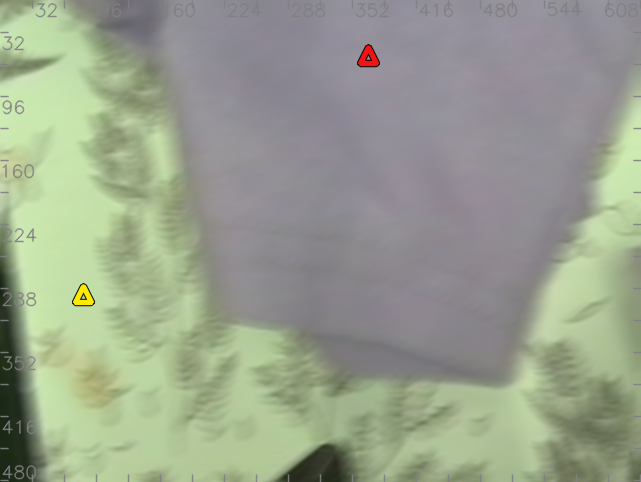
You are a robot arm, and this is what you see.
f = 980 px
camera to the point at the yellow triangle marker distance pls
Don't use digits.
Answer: Twenty-seven centimetres.
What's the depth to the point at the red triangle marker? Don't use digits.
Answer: Twenty-two centimetres.
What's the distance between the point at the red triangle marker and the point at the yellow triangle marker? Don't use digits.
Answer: Ten centimetres.
